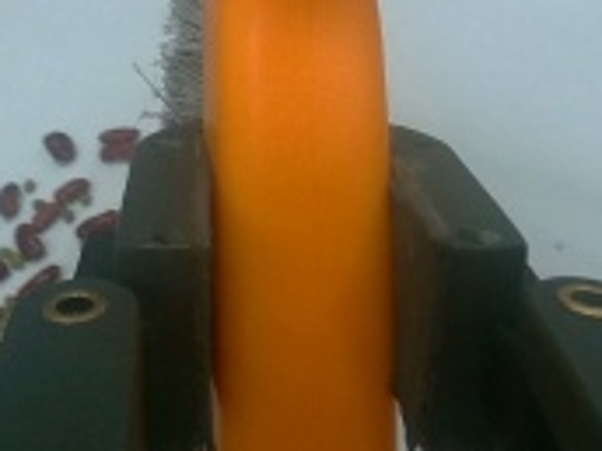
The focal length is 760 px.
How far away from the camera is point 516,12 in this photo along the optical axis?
303mm

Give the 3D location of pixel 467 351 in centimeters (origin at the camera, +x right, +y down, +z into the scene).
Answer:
(1.7, 1.3, 8.1)

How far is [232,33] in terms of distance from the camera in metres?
0.082

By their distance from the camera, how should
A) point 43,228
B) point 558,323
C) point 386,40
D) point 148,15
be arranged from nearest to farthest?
point 558,323 < point 43,228 < point 386,40 < point 148,15

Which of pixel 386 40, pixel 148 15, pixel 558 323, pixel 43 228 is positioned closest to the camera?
pixel 558 323

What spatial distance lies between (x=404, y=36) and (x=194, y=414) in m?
0.248

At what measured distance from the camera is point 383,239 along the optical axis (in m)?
0.090

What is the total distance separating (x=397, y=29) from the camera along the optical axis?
30.5 centimetres

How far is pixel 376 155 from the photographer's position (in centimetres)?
8.7

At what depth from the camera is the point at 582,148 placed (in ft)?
0.857

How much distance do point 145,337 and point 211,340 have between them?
14mm

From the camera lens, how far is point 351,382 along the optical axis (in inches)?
3.42

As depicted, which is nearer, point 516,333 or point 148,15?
point 516,333

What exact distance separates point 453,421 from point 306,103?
0.122 ft

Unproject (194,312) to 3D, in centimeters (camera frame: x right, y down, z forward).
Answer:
(-1.1, 0.9, 7.6)

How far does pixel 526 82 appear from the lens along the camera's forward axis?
0.923ft

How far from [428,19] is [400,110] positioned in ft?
0.167

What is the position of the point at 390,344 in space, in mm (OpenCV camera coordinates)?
(10, 14, 90)

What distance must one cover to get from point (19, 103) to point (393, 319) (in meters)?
0.256

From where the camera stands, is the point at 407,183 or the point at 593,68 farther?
the point at 593,68

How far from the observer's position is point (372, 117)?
0.085 m

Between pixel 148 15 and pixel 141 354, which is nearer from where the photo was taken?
pixel 141 354

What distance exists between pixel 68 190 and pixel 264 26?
0.207 meters
